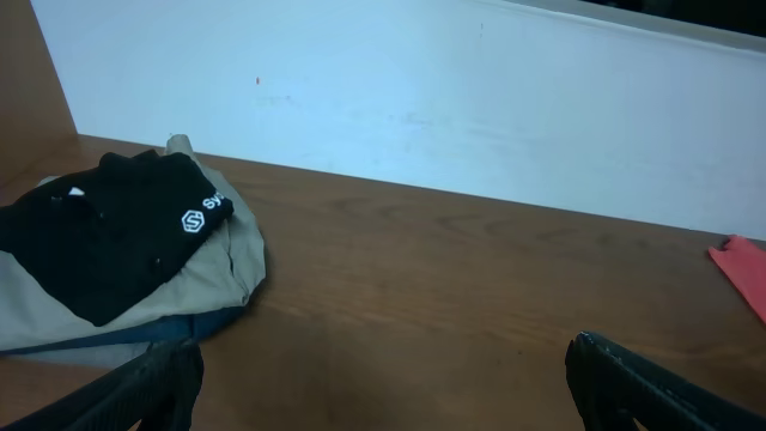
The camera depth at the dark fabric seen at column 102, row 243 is 16 in.
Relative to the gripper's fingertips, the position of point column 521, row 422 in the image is lower.
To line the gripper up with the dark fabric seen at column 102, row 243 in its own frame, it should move 12 in to the left and 5 in down.
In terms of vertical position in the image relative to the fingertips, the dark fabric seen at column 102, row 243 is further up.
